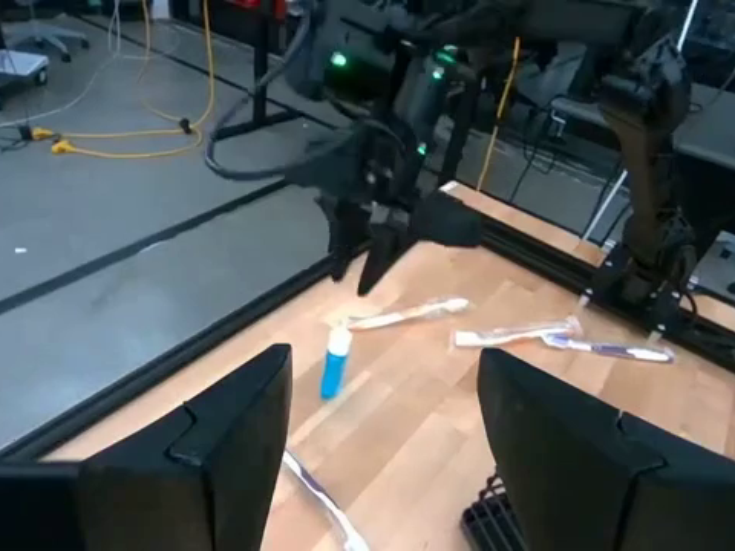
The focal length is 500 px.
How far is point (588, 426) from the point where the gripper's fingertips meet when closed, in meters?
0.047

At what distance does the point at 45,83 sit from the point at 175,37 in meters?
1.522

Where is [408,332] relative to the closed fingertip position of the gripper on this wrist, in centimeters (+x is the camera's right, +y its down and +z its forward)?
(5.0, 5.7, 56.3)

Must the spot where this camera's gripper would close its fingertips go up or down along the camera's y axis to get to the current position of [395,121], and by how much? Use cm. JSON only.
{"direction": "up", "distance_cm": 13.7}

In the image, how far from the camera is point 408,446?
0.534 m

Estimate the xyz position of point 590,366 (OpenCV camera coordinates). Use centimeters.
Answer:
(29.9, 12.3, 68.2)

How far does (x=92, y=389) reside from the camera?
1495mm

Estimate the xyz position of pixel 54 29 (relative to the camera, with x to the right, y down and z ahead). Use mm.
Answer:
(-2447, -1922, 3713)

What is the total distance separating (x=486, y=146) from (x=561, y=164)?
532 millimetres

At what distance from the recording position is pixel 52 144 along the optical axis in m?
2.625

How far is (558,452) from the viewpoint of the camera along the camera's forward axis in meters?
0.075

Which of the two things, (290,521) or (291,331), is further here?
(291,331)

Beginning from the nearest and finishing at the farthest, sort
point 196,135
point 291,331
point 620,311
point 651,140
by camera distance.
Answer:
point 651,140, point 291,331, point 620,311, point 196,135

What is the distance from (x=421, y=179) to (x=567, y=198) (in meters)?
2.911

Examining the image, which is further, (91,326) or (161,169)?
(161,169)

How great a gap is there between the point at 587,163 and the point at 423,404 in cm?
318.2

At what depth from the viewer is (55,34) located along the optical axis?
362.5 cm

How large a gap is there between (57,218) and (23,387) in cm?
97.1

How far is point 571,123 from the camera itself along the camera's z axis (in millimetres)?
1154

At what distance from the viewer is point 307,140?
316.3 cm

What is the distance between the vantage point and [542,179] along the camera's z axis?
320.0 cm

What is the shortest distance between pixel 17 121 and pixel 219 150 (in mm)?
1188

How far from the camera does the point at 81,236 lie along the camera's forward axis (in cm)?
206.5

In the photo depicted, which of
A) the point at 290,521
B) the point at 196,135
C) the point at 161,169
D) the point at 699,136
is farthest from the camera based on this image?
the point at 196,135

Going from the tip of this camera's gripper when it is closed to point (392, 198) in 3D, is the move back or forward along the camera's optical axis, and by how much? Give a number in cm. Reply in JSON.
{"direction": "forward", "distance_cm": 27.2}

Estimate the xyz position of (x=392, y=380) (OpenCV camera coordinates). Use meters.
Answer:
(0.030, 0.127, 0.602)

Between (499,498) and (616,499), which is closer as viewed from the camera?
(616,499)
